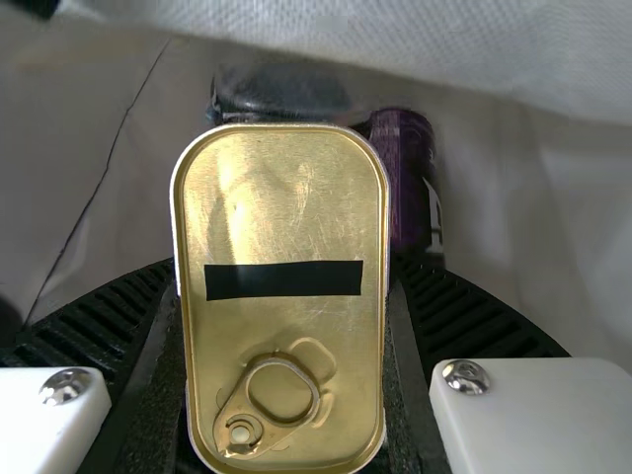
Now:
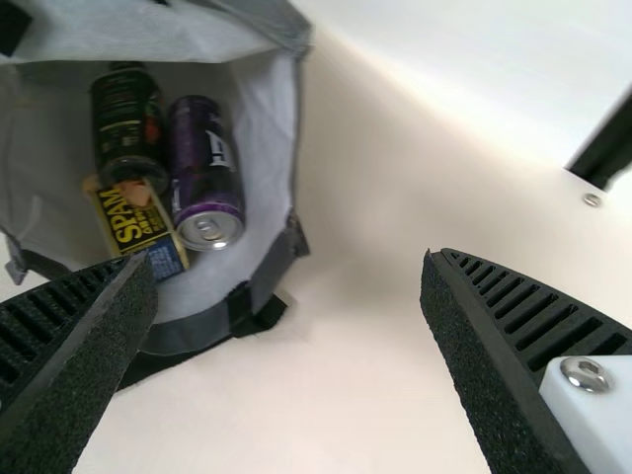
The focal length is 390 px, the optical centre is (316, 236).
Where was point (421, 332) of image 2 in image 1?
out of view
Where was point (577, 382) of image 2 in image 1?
on the gripper
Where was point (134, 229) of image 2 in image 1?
hidden
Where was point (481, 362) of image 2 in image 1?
on the gripper
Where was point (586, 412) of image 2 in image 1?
on the gripper
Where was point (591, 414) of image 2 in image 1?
on the gripper
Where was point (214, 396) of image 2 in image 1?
out of view
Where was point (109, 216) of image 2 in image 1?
hidden
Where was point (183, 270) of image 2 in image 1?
hidden
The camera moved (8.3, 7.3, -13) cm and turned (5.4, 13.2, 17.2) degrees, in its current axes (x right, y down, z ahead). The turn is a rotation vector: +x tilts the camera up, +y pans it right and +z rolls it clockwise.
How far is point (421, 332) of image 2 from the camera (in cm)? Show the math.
Match in image 1: out of view, so can't triangulate
Depth by eye ≈ 31.5 cm
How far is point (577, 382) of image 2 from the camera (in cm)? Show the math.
Match in image 1: it moves with the camera, so can't triangulate
Depth by eye ≈ 6.0 cm
